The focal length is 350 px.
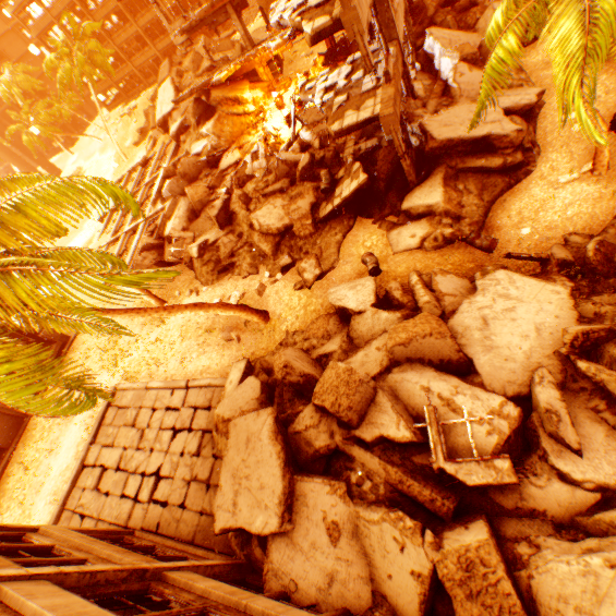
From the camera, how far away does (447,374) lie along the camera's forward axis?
8509 mm

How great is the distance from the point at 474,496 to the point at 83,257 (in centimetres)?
1130

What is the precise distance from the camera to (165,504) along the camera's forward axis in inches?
487

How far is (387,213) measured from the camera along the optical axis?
14241 mm

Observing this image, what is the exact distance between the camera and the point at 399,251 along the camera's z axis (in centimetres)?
1282

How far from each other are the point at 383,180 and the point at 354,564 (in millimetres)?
12360

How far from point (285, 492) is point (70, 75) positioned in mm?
45213

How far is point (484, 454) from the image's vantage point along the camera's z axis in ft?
23.1

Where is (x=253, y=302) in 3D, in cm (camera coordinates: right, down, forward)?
(-238, -26, 1525)

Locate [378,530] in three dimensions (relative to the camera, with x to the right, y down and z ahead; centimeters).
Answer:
(147, 459, 734)

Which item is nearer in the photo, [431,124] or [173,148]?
[431,124]

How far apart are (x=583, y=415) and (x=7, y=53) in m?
82.7

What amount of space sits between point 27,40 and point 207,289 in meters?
71.9

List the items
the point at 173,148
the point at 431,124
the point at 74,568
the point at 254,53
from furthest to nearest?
the point at 173,148 > the point at 254,53 > the point at 431,124 > the point at 74,568

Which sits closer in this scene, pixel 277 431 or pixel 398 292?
pixel 277 431

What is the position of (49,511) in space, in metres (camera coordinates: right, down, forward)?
(-11.17, 8.79, 15.49)

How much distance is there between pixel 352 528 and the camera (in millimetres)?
7914

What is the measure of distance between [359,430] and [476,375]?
10.5 ft

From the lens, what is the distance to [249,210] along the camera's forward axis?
16847mm

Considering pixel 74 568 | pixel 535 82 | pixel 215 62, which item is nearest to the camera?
pixel 74 568

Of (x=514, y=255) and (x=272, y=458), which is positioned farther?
(x=514, y=255)

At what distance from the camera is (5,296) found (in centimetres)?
715

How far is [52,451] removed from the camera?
18352 millimetres
